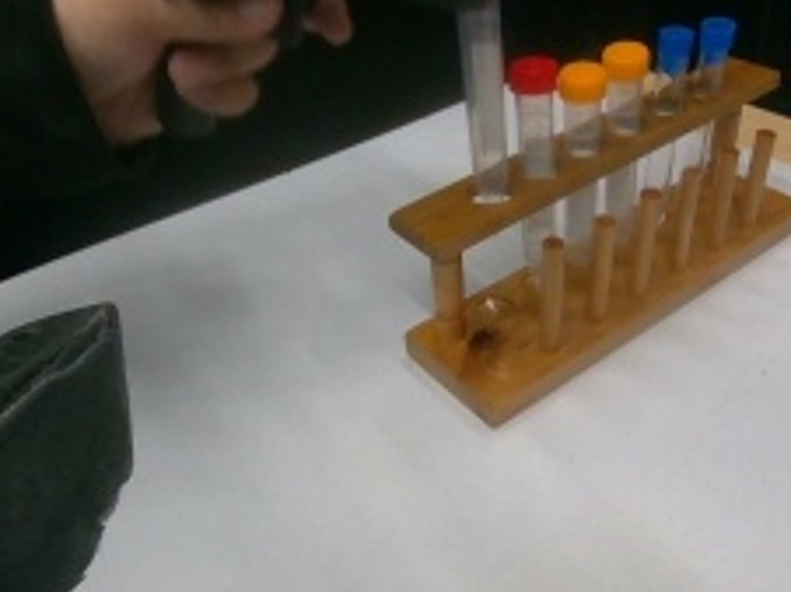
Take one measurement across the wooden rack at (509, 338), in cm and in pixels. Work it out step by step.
True span ≈ 20.7 cm
Opposite edges: (406, 337), (767, 168)
Apparent span = √((767 − 406)² + (337 − 168)²) = 399 px
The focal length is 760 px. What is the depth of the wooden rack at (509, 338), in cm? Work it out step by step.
Depth = focal length × true span ÷ apparent span = 760 × 20.7 ÷ 399 = 39.4 cm
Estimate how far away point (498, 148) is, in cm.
32.5
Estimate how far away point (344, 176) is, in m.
0.541
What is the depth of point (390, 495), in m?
0.317
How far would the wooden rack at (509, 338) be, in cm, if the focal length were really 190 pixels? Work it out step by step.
Depth = focal length × true span ÷ apparent span = 190 × 20.7 ÷ 399 = 9.9 cm
